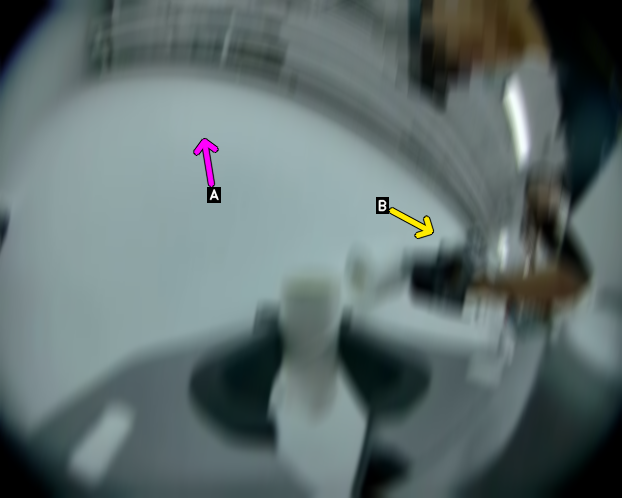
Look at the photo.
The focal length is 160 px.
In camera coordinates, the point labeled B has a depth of 88 cm.
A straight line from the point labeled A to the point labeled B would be 126 cm long.
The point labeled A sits 39 cm from the camera.
